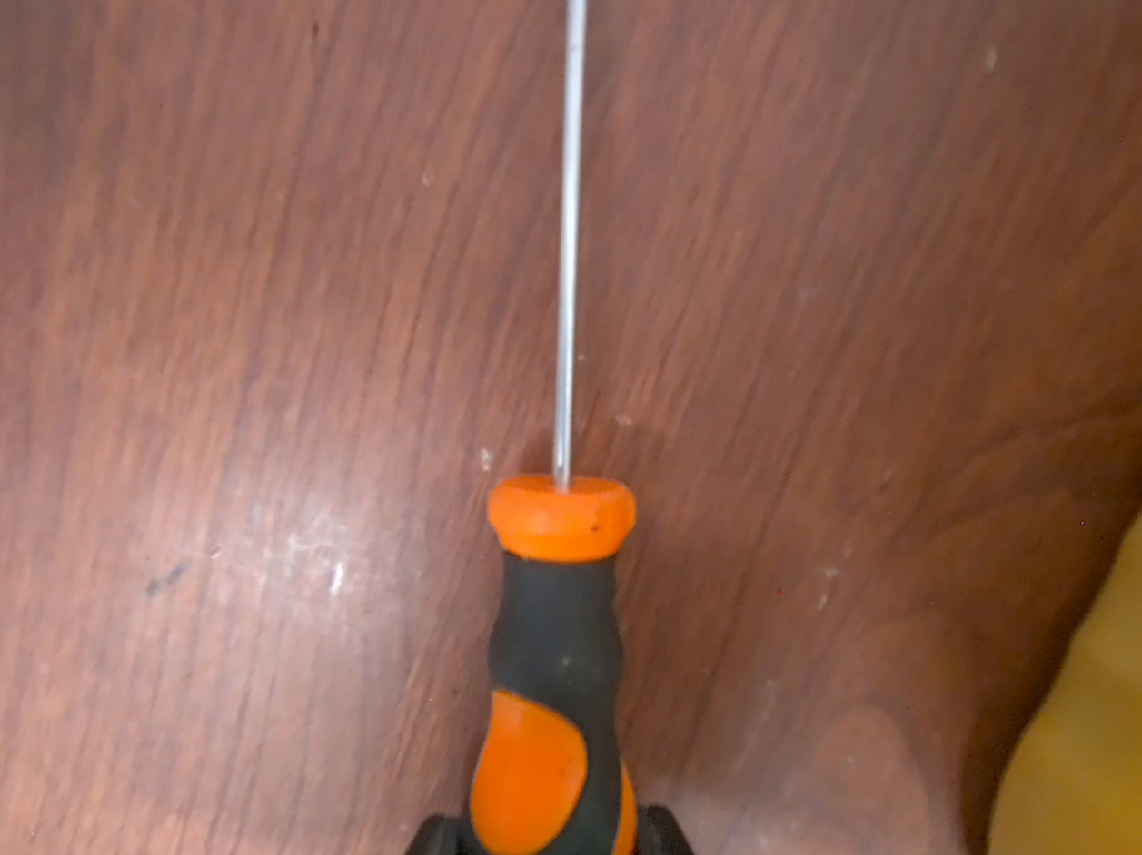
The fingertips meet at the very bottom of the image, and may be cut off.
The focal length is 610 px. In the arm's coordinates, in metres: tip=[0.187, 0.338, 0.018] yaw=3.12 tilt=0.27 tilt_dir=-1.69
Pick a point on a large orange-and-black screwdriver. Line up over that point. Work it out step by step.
Large orange-and-black screwdriver: at (545, 846)
Where the gripper would land: (555, 851)
Error right in the image ≈ -0.001 m
Error up in the image ≈ 0.014 m
Image right, in the arm's axes = (cos(yaw), sin(yaw)) = (cos(3.12), sin(3.12)) = (-1.000, 0.022)
Image up, in the arm's axes = (-sin(yaw), cos(yaw)) = (-0.022, -1.000)
Move = error right * image right + error up * image up = -0.001 * (-1.000, 0.022) + 0.014 * (-0.022, -1.000) = (0.001, -0.014) m
New position = tip + move = (0.187, 0.338) + (0.001, -0.014) = (0.188, 0.324) m
Distance to move = sqrt(0.001^2 + (-0.014)^2) = 0.014 m
Lined up before the move (within 0.02 m)? 0.014 < 0.02, so yes
